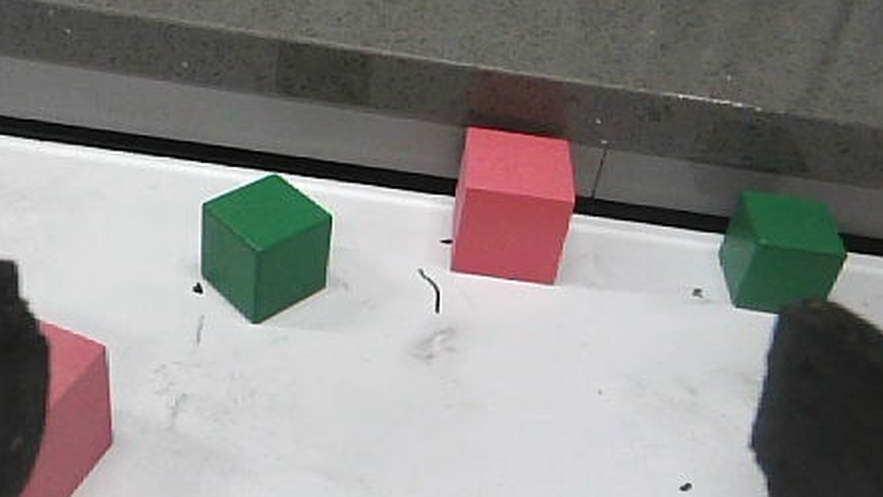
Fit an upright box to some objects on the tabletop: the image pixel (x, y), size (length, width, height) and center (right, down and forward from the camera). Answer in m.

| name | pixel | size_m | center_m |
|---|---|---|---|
| green block | [265, 245] | [0.048, 0.047, 0.049] | [-0.091, 0.003, 0.500] |

